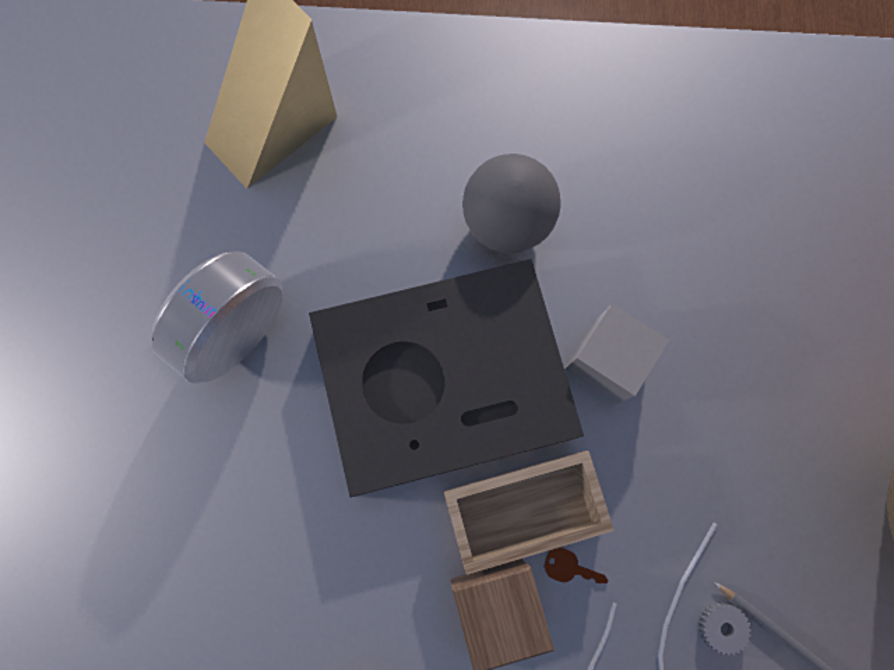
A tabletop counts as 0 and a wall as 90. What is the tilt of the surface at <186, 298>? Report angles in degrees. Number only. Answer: 4
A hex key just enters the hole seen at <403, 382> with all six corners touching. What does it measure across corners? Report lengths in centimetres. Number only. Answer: 5.4
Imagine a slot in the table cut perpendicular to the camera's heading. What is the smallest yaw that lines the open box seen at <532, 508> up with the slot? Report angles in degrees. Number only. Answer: 16
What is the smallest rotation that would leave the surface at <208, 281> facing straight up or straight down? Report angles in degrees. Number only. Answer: 18
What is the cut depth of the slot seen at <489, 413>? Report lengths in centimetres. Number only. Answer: 0.5
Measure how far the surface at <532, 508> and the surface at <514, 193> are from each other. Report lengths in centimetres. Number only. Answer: 20.6
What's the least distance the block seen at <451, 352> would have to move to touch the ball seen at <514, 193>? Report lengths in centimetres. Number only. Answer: 0.7
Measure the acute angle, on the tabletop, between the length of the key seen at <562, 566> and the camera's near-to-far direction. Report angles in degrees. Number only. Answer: 75
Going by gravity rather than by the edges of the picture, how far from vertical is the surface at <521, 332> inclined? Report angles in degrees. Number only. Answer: 90
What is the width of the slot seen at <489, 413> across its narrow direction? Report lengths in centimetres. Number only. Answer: 1.0
